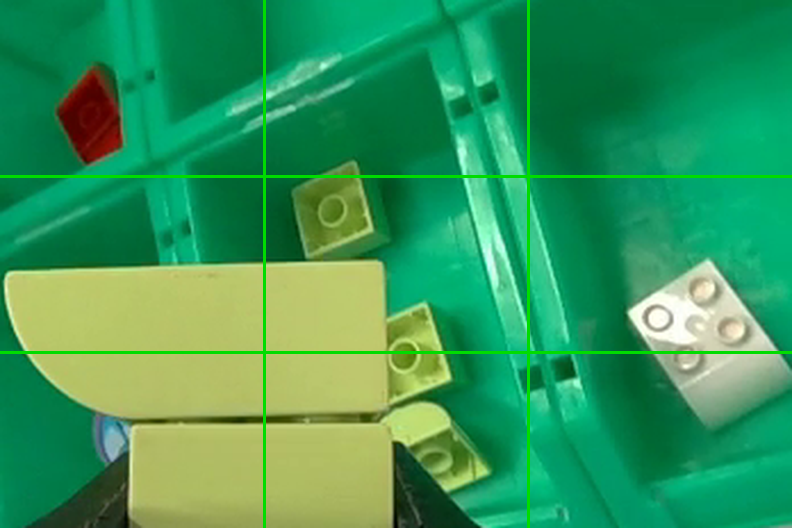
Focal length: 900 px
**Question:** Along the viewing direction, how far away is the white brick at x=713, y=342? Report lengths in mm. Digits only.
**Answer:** 288

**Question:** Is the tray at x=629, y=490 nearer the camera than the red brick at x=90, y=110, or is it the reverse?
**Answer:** tray

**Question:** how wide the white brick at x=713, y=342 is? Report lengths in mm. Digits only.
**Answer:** 32

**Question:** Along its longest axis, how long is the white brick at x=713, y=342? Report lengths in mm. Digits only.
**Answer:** 49

